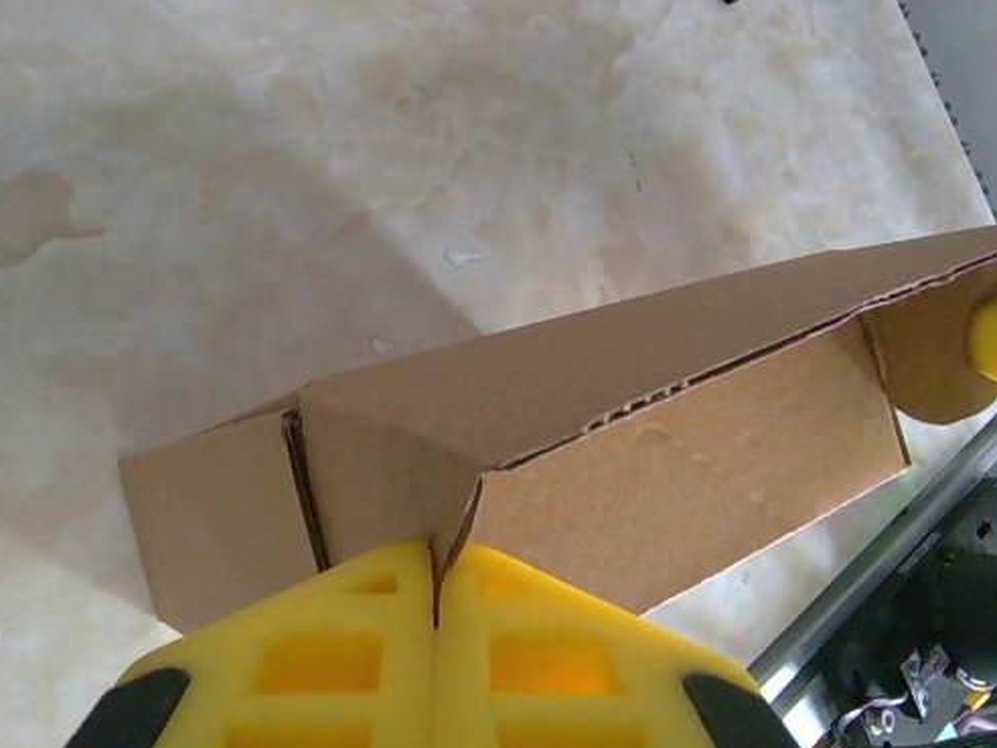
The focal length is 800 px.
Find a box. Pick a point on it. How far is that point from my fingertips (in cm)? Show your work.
Where the fingertips would meet: pixel (435, 587), depth: about 9.4 cm
Box: pixel (629, 446), depth: about 15.5 cm
Ahead = object depth - fingertip depth = 15.5 - 9.4 = 6.1 cm
Right of the fingertips: about 3.8 cm
Down from the fingertips: about -0.5 cm
Total distance = sqrt(ahead^2 + right^2 + down^2) = sqrt(6.1^2 + 3.8^2 + (-0.5)^2) = 7.2 cm
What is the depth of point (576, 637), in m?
0.071
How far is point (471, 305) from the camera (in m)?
0.322
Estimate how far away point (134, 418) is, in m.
0.250
